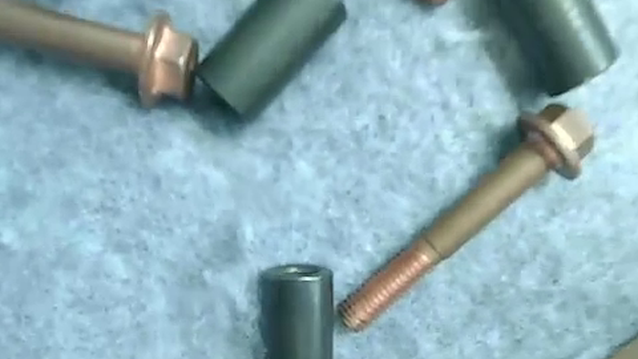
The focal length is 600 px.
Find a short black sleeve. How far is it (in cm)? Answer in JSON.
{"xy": [298, 334], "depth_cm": 14.7}
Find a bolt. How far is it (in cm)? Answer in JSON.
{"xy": [471, 208], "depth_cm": 15.2}
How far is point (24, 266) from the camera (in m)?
0.149
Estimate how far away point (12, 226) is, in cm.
14.7
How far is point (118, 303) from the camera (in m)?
0.153
